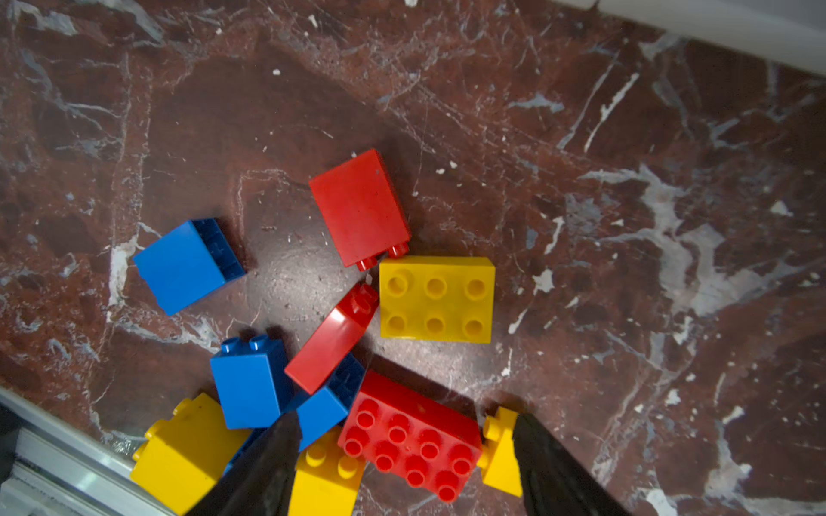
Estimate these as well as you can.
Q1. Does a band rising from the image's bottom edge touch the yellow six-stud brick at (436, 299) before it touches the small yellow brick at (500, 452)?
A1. No.

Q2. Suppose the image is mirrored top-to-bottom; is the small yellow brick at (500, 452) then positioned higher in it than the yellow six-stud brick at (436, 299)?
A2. Yes.

